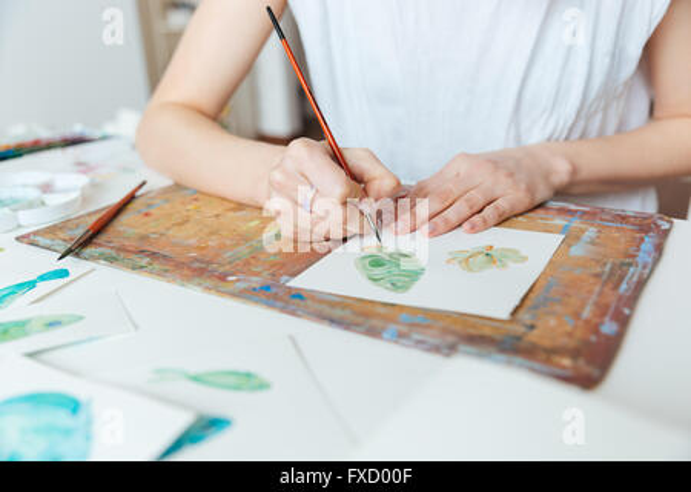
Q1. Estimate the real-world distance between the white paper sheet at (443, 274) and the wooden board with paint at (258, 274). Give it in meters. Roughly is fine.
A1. 0.14 m

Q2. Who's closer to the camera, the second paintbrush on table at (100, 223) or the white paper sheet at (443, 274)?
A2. The white paper sheet

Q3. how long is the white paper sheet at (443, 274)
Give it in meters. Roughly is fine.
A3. 0.19 m

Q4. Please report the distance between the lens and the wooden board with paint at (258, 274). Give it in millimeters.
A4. 577 mm

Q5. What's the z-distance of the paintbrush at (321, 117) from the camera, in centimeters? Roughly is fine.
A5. 66 cm

